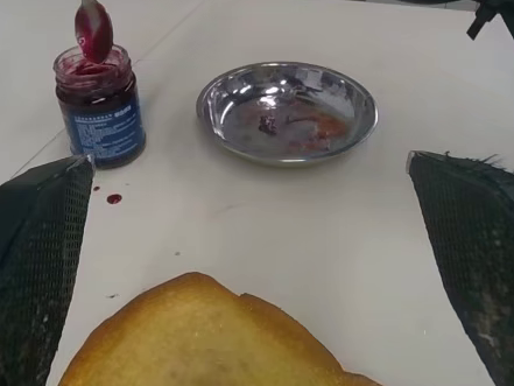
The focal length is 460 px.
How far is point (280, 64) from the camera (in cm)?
41.2
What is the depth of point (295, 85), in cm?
40.7
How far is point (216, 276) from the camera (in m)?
0.26
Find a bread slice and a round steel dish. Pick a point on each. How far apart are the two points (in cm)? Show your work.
Bread slice: at (189, 343), depth ≈ 21.4 cm
Round steel dish: at (277, 113), depth ≈ 38.7 cm
Gap in the image plane ≈ 13.0 cm
Depth gap = 38.7 − 21.4 = 17.3 cm
Straight-line distance = √(gap in the image plane² + depth gap²) = √(13.0² + 17.3²) = 21.6 cm
